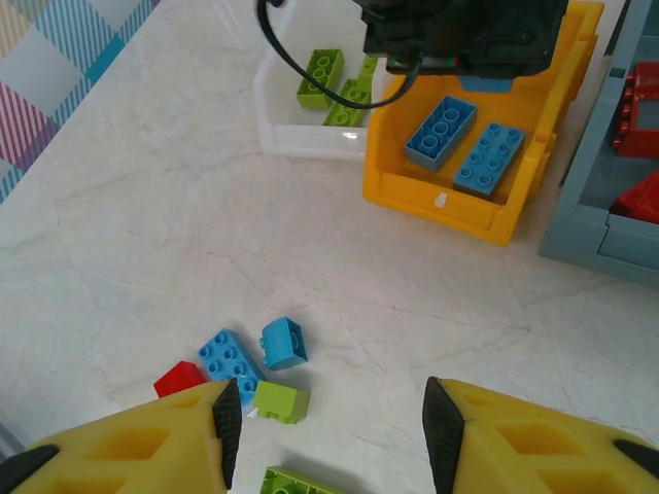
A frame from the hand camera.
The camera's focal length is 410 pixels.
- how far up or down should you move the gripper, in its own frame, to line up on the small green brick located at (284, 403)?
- 15.2 cm down
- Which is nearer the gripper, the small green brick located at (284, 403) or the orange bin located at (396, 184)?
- the small green brick
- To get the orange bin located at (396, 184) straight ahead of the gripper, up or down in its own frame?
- down
